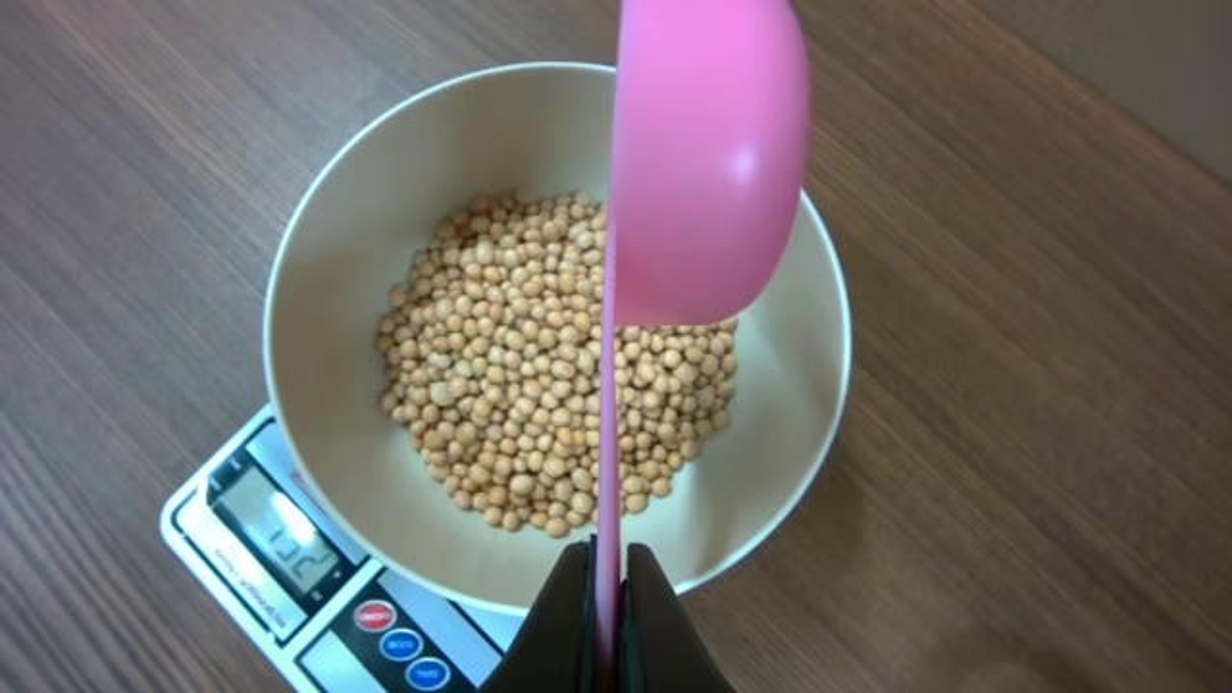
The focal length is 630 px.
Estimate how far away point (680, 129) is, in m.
0.104
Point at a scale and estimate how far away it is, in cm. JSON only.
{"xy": [360, 634], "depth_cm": 22.7}
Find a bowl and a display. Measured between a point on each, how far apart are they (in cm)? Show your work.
Bowl: at (507, 128), depth ~ 21.7 cm
Display: at (280, 530), depth ~ 23.5 cm
Offset across the image ~ 17.1 cm
Depth offset = 23.5 - 21.7 = 1.8 cm
Total distance = sqrt(offset across the image**2 + depth offset**2) = sqrt(17.1**2 + 1.8**2) = 17.2 cm
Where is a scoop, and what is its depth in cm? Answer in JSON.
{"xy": [713, 66], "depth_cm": 10.5}
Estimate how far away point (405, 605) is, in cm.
22.9
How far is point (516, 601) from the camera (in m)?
0.159
